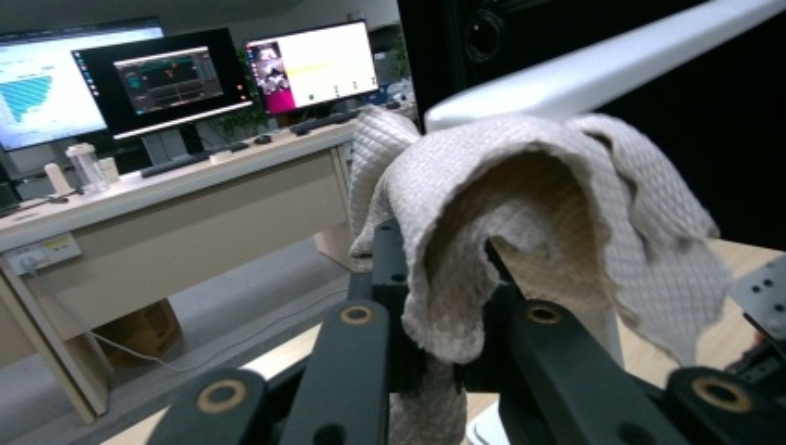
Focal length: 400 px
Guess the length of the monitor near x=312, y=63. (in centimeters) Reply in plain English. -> The real-world length of the monitor near x=312, y=63 comes to approximately 60 centimetres.
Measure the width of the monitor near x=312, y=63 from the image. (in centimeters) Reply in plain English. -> From the image, the width of the monitor near x=312, y=63 is estimated at 40 centimetres.
